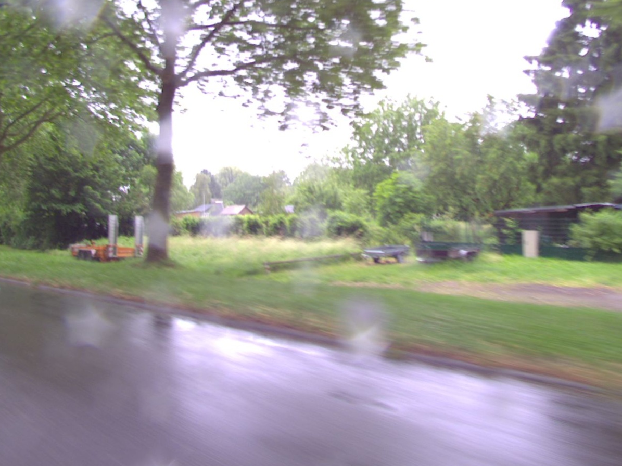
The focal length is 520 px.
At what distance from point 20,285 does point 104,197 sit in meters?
27.9

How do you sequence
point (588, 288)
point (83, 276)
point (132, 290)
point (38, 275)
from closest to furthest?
1. point (132, 290)
2. point (83, 276)
3. point (38, 275)
4. point (588, 288)

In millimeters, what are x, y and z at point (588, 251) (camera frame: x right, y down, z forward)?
(12066, 758, 22575)

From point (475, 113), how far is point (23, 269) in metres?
29.1

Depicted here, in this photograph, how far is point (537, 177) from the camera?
33466 millimetres

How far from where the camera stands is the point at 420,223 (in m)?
29.7

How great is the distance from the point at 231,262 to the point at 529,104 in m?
21.5

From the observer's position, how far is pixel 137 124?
1003 inches

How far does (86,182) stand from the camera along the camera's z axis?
38403 millimetres

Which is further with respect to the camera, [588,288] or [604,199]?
[604,199]

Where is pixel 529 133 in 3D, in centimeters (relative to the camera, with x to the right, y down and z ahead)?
(1404, -618, 3309)

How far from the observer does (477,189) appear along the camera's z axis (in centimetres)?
3653

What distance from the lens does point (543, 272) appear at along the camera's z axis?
61.5 ft

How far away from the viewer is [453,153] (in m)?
37.0

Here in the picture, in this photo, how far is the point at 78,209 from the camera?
37141 millimetres

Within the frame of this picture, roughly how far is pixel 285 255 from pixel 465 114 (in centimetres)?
1799

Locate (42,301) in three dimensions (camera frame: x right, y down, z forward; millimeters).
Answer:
(-6213, 1536, 12123)

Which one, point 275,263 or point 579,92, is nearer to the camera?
point 275,263

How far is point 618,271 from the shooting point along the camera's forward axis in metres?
18.3

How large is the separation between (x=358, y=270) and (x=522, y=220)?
10.3 m

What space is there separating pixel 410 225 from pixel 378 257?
6474 mm

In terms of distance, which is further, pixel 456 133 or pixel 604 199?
pixel 456 133

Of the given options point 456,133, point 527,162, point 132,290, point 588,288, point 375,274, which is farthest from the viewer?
point 456,133
